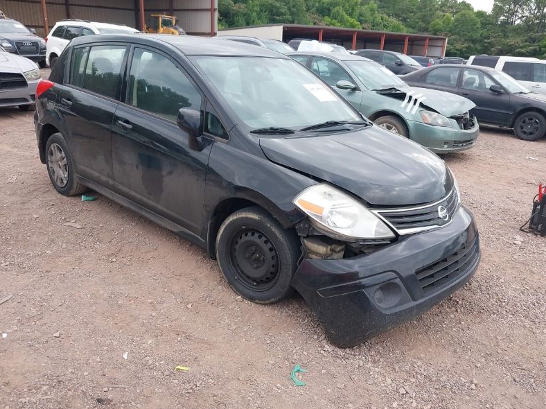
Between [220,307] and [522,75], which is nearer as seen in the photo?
[220,307]

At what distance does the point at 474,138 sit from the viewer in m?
7.65

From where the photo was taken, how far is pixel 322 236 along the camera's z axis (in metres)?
2.77

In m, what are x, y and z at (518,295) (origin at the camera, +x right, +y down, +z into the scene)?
(2.00, 0.74, 3.63)

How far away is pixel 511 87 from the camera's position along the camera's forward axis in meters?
10.1

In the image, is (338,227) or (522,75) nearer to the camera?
(338,227)

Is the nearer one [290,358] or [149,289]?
[290,358]

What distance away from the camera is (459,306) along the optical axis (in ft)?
11.2

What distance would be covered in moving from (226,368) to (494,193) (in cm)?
498

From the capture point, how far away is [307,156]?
118 inches

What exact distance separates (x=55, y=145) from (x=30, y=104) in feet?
16.2

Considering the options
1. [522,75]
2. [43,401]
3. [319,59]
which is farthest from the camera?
[522,75]

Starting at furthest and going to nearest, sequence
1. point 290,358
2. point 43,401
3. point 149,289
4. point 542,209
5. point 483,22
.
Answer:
1. point 483,22
2. point 542,209
3. point 149,289
4. point 290,358
5. point 43,401

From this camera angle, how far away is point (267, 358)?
2.77 metres

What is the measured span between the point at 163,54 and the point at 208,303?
204 centimetres

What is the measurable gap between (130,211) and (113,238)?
1.20 ft

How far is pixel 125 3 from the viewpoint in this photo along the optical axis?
31352 millimetres

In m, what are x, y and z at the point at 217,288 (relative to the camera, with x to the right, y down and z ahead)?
(-0.43, 0.65, 3.45)

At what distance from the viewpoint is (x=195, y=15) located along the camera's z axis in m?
28.1

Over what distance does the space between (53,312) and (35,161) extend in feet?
13.1

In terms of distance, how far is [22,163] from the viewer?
618 centimetres

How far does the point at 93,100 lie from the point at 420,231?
3154mm

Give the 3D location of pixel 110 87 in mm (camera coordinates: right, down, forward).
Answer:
(-1476, -1061, 4076)
